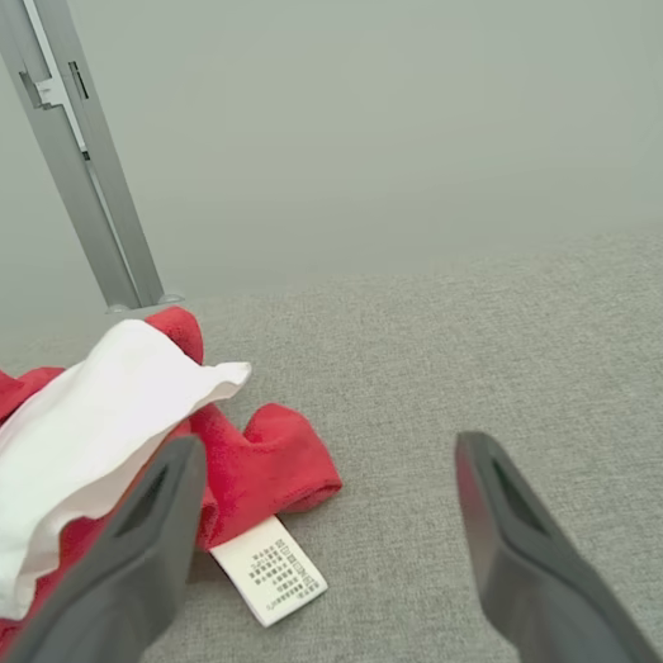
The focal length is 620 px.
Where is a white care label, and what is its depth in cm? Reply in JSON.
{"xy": [264, 562], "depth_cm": 19.9}
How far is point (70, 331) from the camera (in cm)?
41.2
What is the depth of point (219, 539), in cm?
20.2
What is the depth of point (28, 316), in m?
0.755
